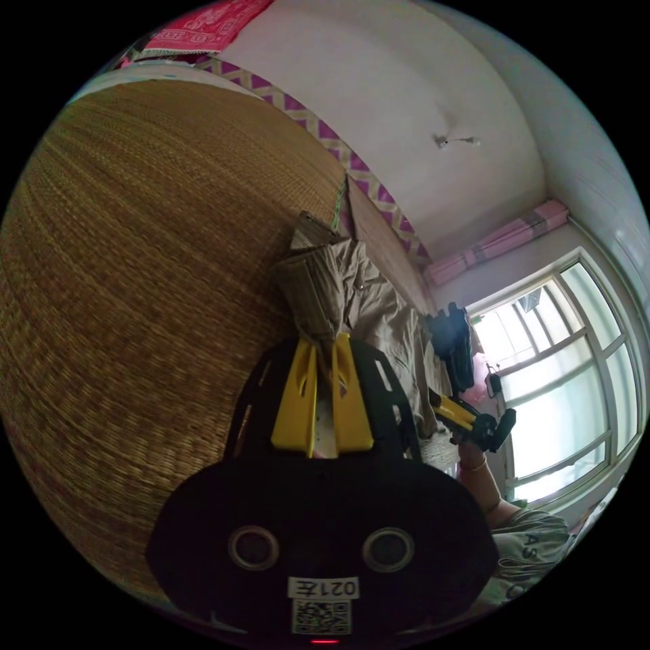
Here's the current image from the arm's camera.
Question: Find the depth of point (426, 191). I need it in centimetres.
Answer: approx. 147.9 centimetres

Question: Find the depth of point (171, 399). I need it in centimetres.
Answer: approx. 10.6 centimetres

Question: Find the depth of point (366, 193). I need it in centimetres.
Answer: approx. 155.7 centimetres

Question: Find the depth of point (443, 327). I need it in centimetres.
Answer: approx. 88.1 centimetres

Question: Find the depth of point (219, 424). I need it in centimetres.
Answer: approx. 12.7 centimetres

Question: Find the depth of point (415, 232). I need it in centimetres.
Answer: approx. 189.5 centimetres

